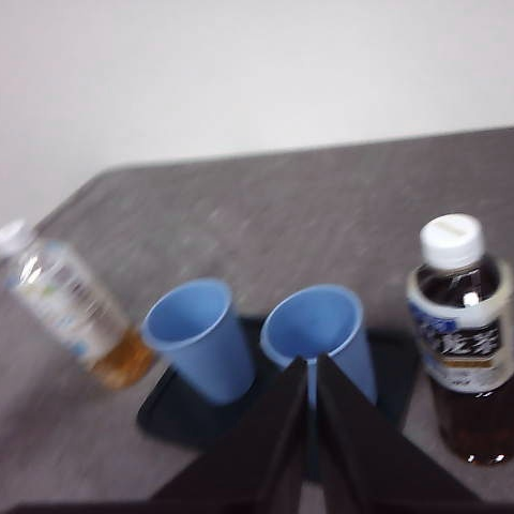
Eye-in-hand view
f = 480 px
Q1. Is the tool tip left of the bottle at [462, 288]? True or false?
A1. true

Q2. Please tell me the depth of the blue cup at [192, 327] as seen from the camera.
A2. 18.9 inches

Q3. Determine the lateral and vertical displacement of the end effector required to align it with the dark tray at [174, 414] in the end effector's frame.
A3. 5.4 inches left, then 10.0 inches down

Q4. In this picture, the blue cup at [192, 327] is left of the gripper or right?
A4. left

Q5. Distance the end effector must still advance to draw level with the dark tray?
A5. 11.5 inches

Q6. How far forward, along the gripper's axis, is the bottle at [462, 288] from the tips of the jaws?
A6. 5.8 inches

